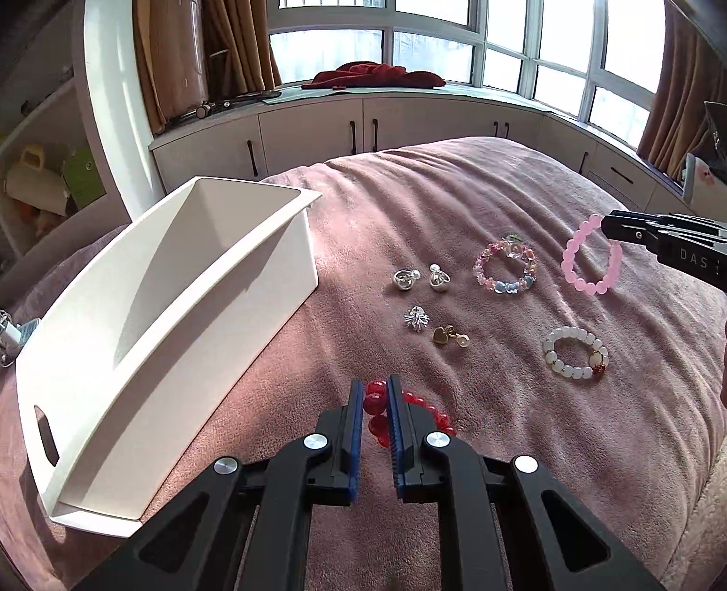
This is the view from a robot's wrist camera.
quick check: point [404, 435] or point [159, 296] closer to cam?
Point [404, 435].
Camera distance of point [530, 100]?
141.4 cm.
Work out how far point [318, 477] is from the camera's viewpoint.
6.2 cm.
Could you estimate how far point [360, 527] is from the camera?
12.9 cm.
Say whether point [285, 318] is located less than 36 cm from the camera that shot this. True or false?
True.
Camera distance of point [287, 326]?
24.4 cm.
